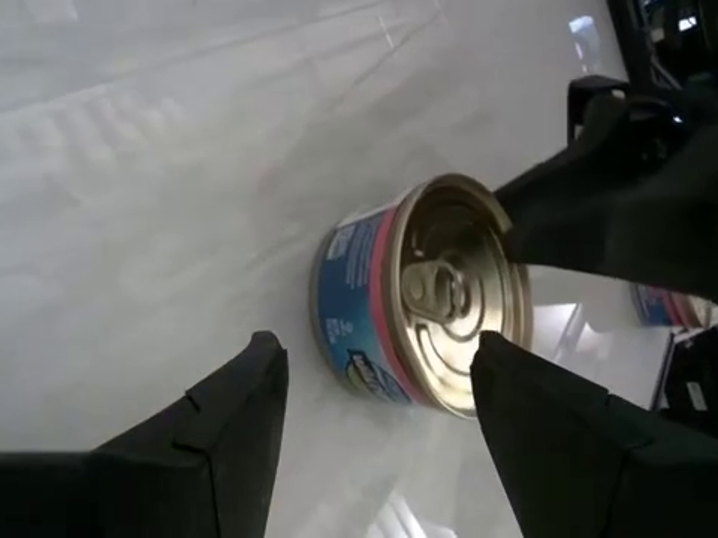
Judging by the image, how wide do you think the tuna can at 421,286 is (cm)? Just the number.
8.2

